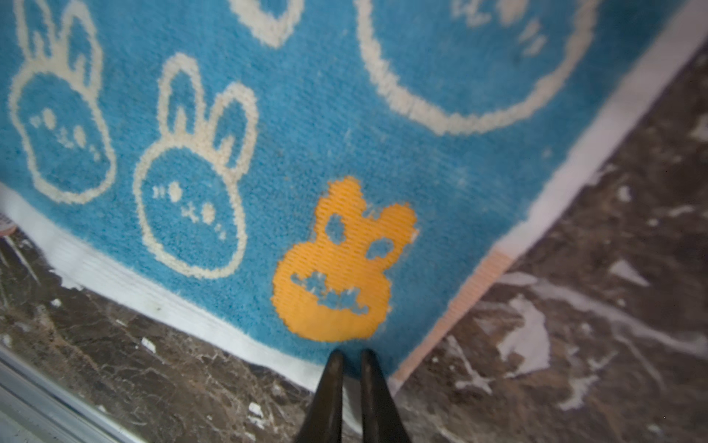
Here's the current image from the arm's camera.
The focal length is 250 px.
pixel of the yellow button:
can't see any yellow button
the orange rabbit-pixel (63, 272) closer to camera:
the orange rabbit
